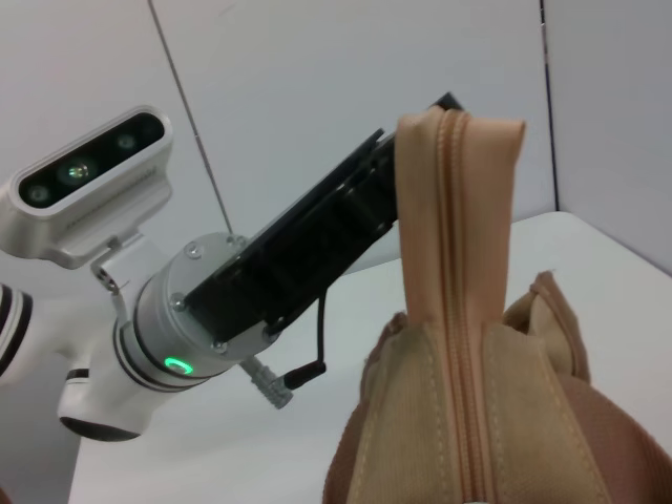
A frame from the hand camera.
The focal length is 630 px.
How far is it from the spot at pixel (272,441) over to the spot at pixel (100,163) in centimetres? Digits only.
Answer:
35.7
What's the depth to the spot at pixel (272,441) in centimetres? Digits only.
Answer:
54.3
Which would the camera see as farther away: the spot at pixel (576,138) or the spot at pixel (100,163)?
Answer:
spot at pixel (576,138)
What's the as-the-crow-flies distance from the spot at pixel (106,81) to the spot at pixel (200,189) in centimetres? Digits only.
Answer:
14.4
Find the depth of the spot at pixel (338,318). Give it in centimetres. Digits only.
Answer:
68.8
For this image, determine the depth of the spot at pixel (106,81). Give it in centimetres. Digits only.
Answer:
64.4
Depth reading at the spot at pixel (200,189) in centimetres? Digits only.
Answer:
71.0
